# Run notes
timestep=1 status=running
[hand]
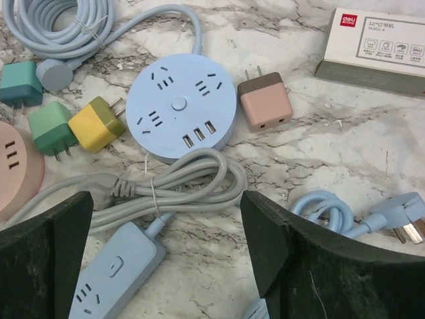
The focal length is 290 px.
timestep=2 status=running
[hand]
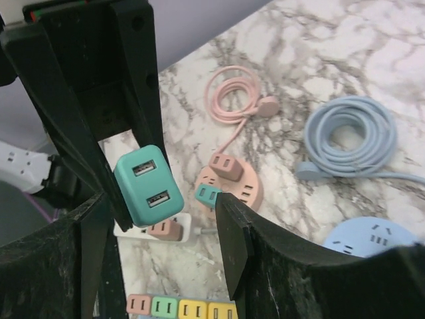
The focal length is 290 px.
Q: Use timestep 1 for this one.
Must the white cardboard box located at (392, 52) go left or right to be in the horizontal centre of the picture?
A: Left.
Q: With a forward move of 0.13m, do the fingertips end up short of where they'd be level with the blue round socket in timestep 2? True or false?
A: False.
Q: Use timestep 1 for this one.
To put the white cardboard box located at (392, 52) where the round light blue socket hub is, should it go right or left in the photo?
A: Left.
